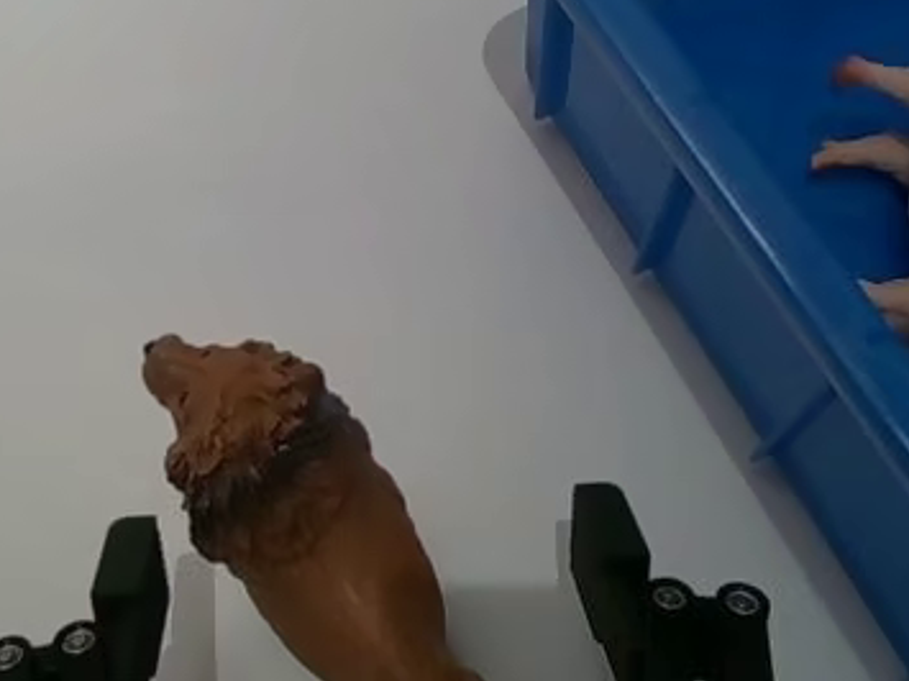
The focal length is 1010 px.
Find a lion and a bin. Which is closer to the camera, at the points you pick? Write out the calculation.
Lion: at (318, 531), depth ≈ 15.2 cm
Bin: at (741, 339), depth ≈ 19.3 cm
Depths: 15.2 < 19.3
Answer: lion
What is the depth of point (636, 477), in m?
0.208
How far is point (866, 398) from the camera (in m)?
0.139
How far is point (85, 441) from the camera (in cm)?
22.3
